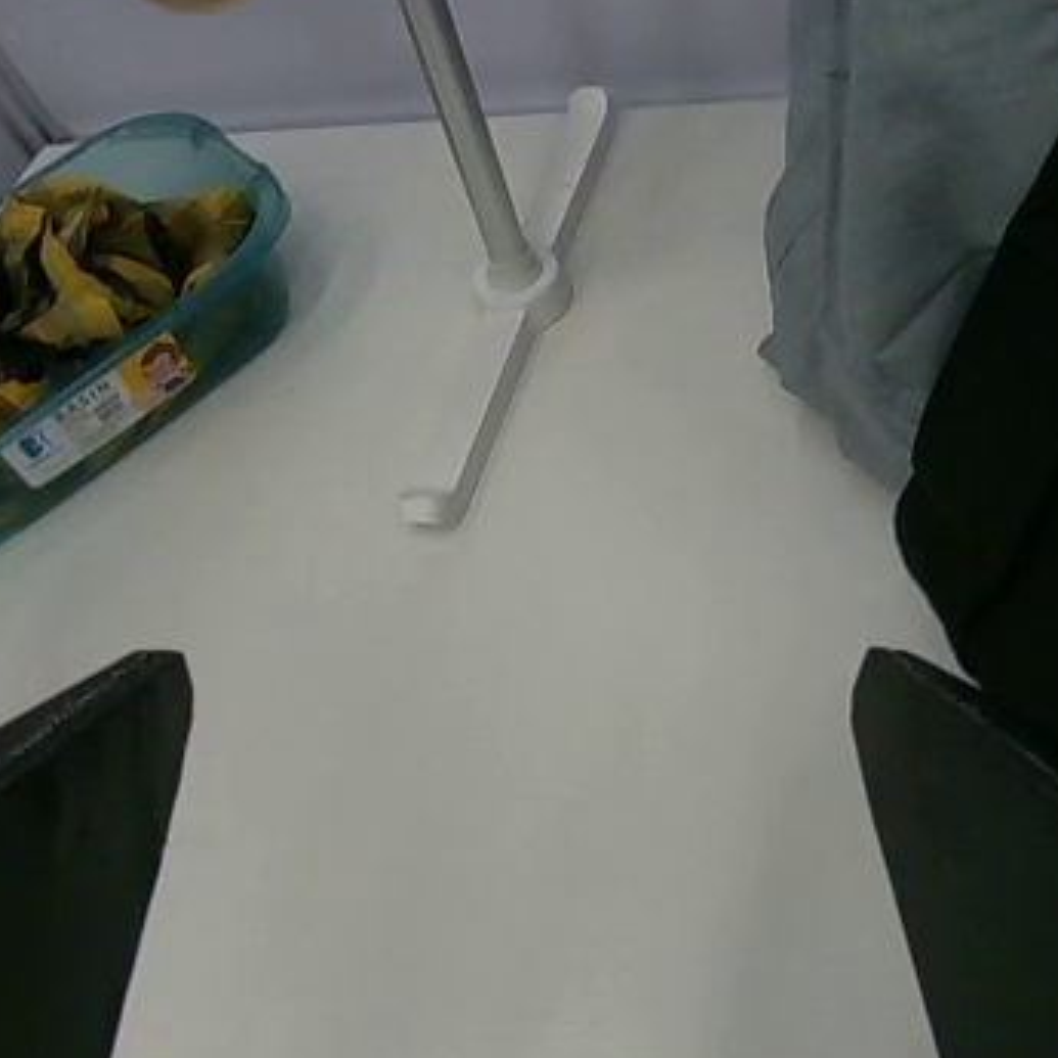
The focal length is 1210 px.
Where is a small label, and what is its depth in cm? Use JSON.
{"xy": [108, 406], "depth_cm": 75.0}
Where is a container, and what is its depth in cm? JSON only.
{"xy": [164, 154], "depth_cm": 85.2}
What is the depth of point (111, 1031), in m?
0.13
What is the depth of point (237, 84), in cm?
100.4
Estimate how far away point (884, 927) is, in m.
0.47
